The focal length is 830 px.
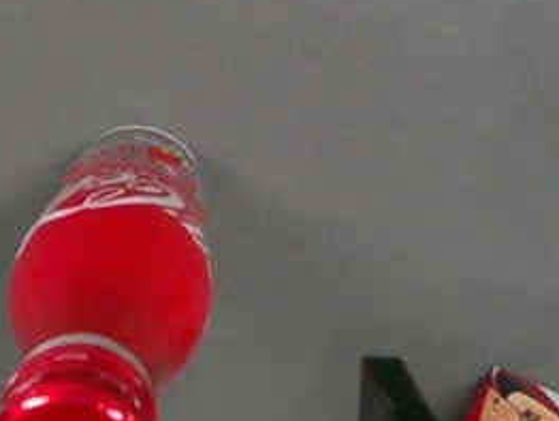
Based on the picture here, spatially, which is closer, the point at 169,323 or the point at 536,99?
the point at 169,323

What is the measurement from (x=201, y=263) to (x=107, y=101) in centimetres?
11.7

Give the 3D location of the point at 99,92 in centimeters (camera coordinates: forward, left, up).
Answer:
(30.6, 6.9, 4.4)

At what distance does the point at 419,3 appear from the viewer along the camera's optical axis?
31.4 cm

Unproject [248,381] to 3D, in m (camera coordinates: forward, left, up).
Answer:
(0.344, 0.014, -0.067)

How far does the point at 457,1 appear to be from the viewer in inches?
12.45

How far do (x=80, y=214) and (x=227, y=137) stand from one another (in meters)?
0.122

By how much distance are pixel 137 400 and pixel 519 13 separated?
0.762 ft

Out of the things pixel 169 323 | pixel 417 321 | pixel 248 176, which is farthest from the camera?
pixel 417 321

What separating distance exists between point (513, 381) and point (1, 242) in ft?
0.684

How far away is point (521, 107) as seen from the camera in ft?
1.085

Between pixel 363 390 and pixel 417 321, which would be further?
pixel 417 321

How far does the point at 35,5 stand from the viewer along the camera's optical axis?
29.4 cm

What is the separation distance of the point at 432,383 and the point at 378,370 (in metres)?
0.228

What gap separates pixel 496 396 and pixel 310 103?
0.134 meters

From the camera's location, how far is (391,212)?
1.096 feet

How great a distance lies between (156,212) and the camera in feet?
0.695

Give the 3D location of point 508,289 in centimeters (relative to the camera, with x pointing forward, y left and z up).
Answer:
(34.9, -8.9, -3.0)

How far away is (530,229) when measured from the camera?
1.128 ft

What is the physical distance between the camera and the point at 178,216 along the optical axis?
0.219m

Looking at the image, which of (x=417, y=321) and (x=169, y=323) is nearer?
(x=169, y=323)

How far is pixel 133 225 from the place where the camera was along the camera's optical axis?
0.658 ft

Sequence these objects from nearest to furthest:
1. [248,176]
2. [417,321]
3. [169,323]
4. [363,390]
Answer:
1. [363,390]
2. [169,323]
3. [248,176]
4. [417,321]
